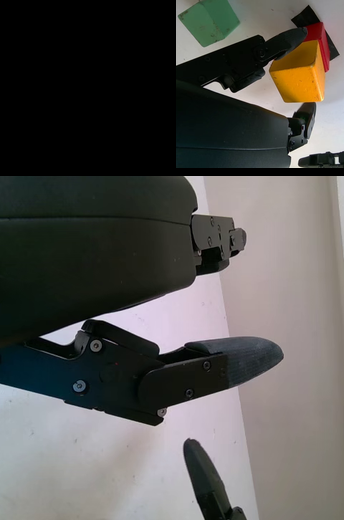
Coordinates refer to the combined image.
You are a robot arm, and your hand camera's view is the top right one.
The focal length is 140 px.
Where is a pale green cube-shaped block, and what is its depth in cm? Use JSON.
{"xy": [208, 19], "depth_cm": 16.6}
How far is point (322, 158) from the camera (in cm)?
23.5
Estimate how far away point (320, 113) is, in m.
0.327
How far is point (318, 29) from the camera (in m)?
0.170
